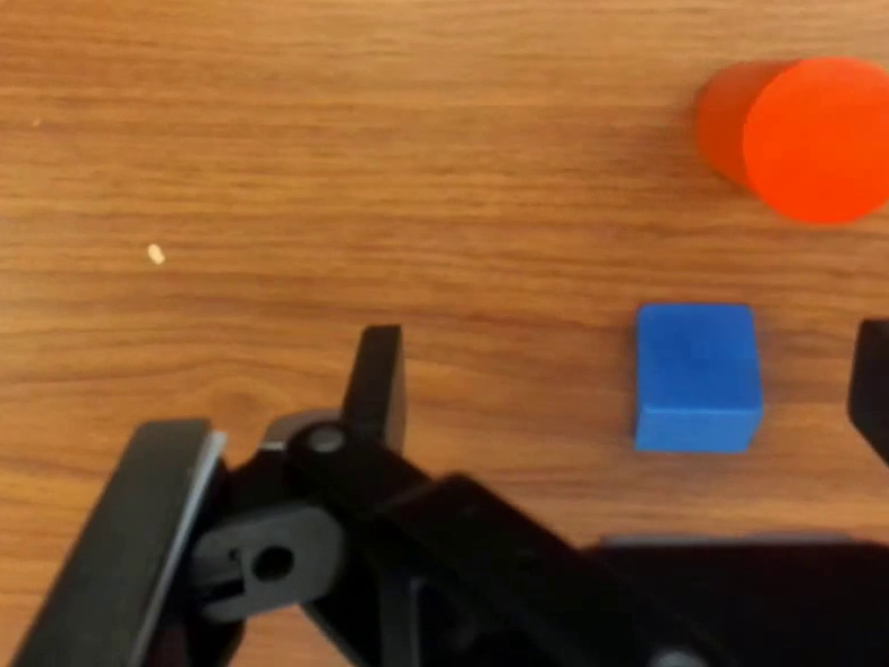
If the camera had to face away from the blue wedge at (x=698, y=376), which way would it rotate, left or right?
left
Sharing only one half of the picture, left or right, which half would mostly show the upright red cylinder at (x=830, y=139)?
right
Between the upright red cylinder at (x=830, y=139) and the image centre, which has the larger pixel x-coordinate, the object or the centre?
the object
